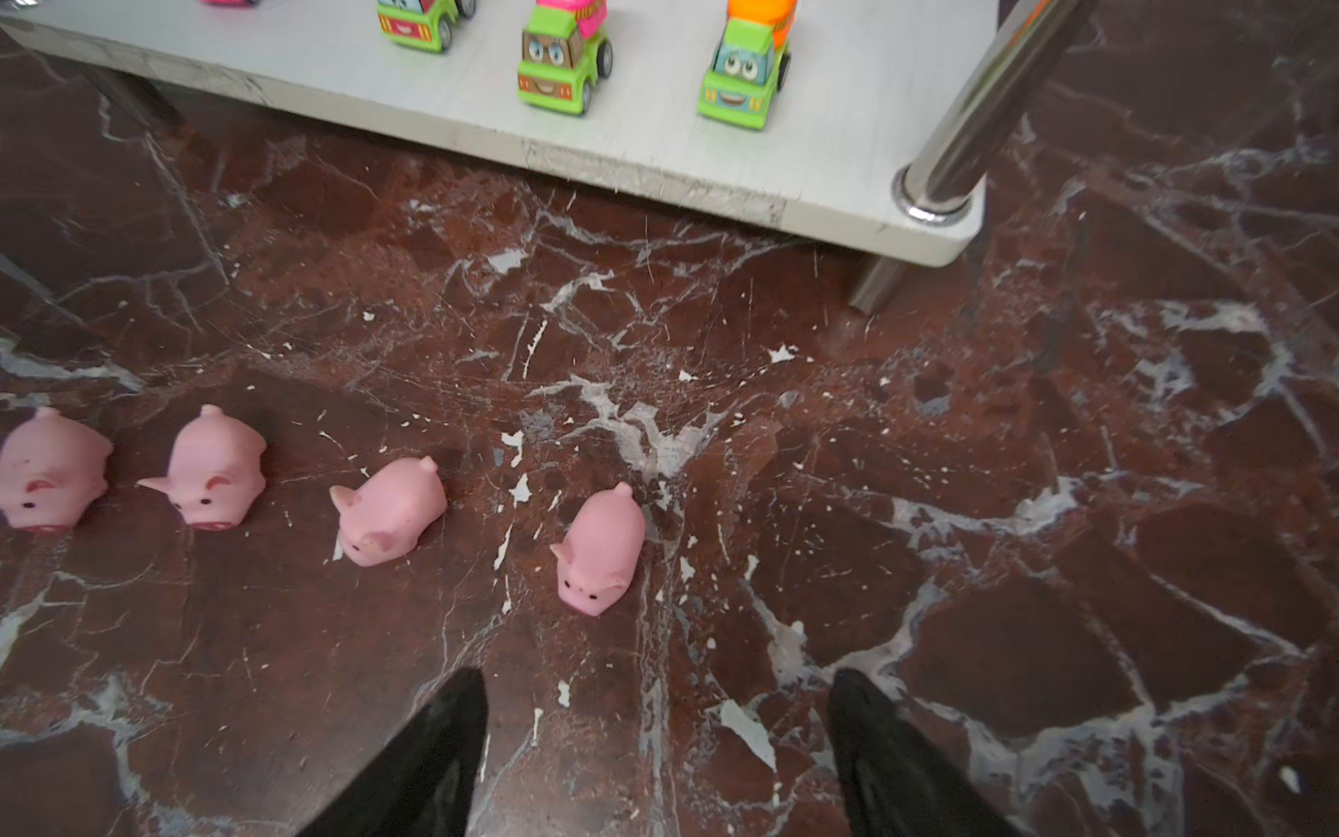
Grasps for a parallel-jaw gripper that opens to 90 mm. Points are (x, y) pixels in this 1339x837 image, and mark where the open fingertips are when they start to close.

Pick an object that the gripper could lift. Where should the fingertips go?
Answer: [[340, 613], [457, 425]]

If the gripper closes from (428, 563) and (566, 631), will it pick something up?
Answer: No

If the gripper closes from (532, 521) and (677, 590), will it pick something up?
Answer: Yes

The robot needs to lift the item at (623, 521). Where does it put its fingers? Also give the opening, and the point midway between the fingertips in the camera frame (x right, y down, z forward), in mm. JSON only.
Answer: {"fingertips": [[554, 520], [661, 580]], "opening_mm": 52, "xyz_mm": [-19, 51, 202]}

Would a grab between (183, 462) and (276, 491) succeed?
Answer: Yes

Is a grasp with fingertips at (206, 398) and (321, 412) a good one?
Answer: No

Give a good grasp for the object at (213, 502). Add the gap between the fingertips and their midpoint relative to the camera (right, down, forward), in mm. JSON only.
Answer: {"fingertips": [[193, 550], [273, 409]], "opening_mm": 64, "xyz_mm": [-190, 23, 216]}

